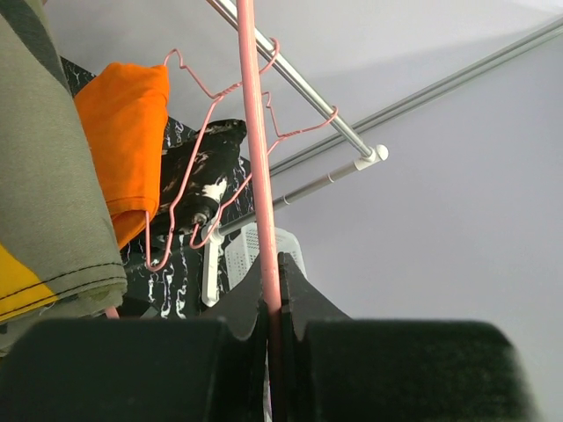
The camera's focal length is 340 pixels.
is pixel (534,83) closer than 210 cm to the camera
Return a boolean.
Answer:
true
